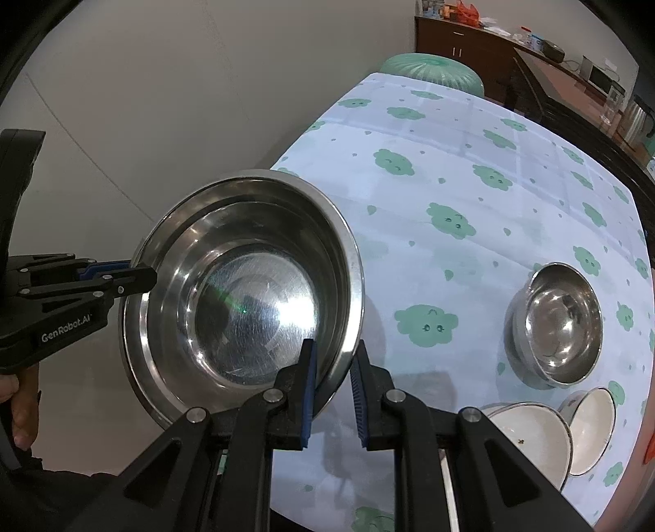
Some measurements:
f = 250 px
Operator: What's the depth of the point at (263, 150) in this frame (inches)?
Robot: About 26.3 in.
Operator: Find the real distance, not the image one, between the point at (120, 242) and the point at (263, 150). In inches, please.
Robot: About 19.1 in.
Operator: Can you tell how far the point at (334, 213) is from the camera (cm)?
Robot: About 13.2 cm.
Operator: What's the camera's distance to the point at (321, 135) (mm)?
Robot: About 381 mm.
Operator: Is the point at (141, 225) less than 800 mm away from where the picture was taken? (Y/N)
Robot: Y.
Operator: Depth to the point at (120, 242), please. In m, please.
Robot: About 0.379 m.
